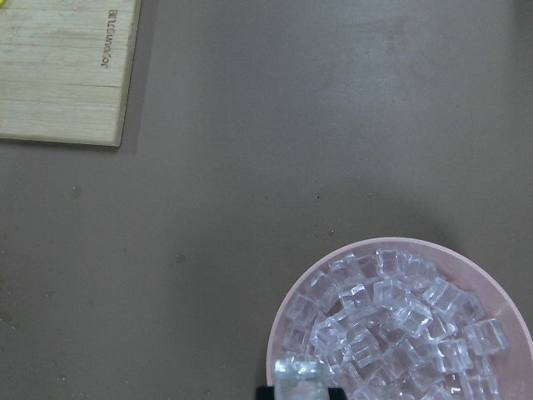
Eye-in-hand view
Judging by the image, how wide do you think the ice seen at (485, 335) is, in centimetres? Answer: From the image, the width of the ice seen at (485, 335) is estimated at 2.7 cm.
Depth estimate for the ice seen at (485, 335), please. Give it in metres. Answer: The z-distance from the camera to the ice seen at (485, 335) is 0.313 m.
